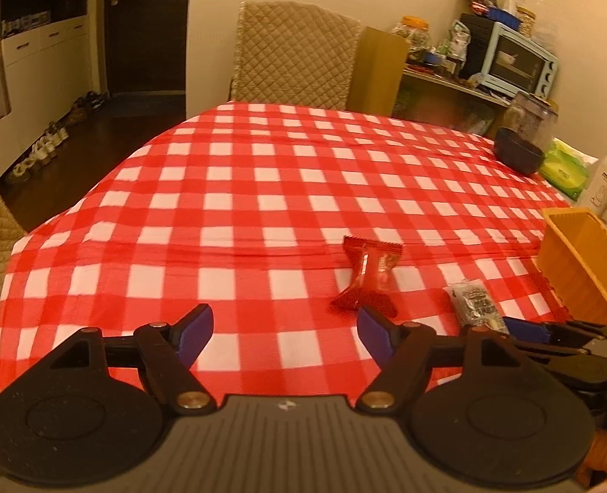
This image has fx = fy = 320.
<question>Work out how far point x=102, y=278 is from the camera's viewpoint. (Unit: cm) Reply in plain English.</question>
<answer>From the viewpoint of this photo, point x=102, y=278 is 20.8 cm away.</answer>
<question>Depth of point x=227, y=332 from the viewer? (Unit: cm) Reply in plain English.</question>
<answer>Looking through the camera, point x=227, y=332 is about 20.6 cm away.</answer>
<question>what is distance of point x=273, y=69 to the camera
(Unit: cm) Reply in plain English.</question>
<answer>Point x=273, y=69 lies at roughly 95.7 cm from the camera.</answer>
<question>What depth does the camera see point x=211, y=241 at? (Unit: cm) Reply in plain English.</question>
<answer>The camera is separated from point x=211, y=241 by 26.1 cm.</answer>
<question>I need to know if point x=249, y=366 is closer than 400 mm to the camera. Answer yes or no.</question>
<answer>Yes</answer>
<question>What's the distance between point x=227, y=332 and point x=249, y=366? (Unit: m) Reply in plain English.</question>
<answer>The straight-line distance between point x=227, y=332 and point x=249, y=366 is 0.029 m.</answer>
